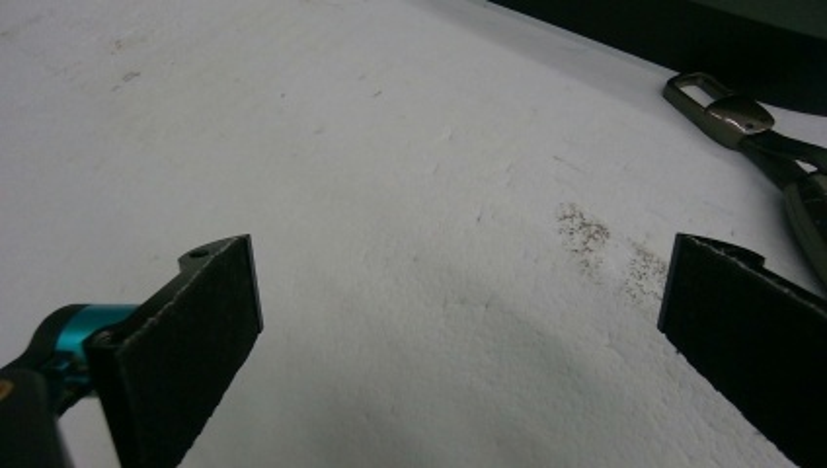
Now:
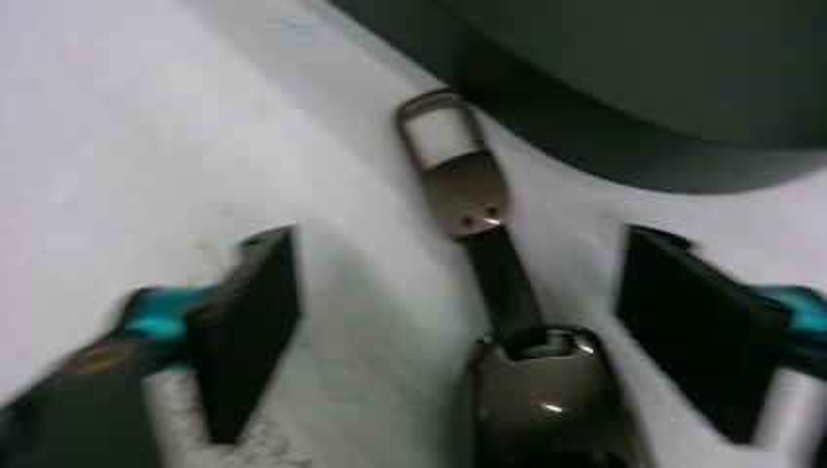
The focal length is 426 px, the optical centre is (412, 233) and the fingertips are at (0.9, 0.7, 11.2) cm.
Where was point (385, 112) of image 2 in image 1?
[653, 88]
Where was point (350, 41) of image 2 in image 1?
[612, 57]
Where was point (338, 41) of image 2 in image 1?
[604, 57]
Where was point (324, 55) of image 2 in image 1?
[598, 63]
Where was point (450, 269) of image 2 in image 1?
[733, 164]
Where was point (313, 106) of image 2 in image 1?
[603, 87]
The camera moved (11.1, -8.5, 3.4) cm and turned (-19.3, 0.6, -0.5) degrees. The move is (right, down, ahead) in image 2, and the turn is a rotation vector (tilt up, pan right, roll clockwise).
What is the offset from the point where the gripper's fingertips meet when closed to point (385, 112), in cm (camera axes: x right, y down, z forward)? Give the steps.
Same point in image 1: (653, 88)
Lens distortion: small
Without the rotation = (653, 88) rotated by (19.3, -0.6, 0.5) degrees = (697, -96)
Disparity in x = 697 - 385 = 312 px
Pixels from centre = 697 - 412 = 285 px
Depth = (focal length · move right - pixels from centre · move ahead) / disparity = (426 · 11.1 - 285 · 3.4) / 312 = (4728.6 - 969) / 312 = 3759.6 / 312 = 12.0 cm
Right of the camera = (x - centre x) · depth / focal length = (385 - 412) · 12.0 / 426 = -0.8 cm
Down from the camera = (y - centre y) · depth / focal length = (112 - 233) · 12.0 / 426 = -3.4 cm
From the fingertips = (right, down, depth) - fingertips = (-0.8, -3.4, 12.0) - (0.9, 0.7, 11.2) = (-1.7, -4.1, 0.8) cm
Is that point where the fingertips would close? no
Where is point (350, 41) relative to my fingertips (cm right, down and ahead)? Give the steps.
Same point in image 1: (612, 57)
Lens distortion: small
Without the rotation = (612, 57) rotated by (19.3, -0.6, 0.5) degrees = (656, -143)
Disparity in x = 656 - 350 = 306 px
Pixels from centre = 656 - 412 = 244 px
Depth = (focal length · move right - pixels from centre · move ahead) / disparity = (426 · 11.1 - 244 · 3.4) / 306 = (4728.6 - 829.6) / 306 = 3899 / 306 = 12.7 cm
Right of the camera = (x - centre x) · depth / focal length = (350 - 412) · 12.7 / 426 = -1.8 cm
Down from the camera = (y - centre y) · depth / focal length = (41 - 233) · 12.7 / 426 = -5.7 cm
From the fingertips = (right, down, depth) - fingertips = (-1.8, -5.7, 12.7) - (0.9, 0.7, 11.2) = (-2.7, -6.4, 1.5) cm
Is that point where the fingertips would close? no
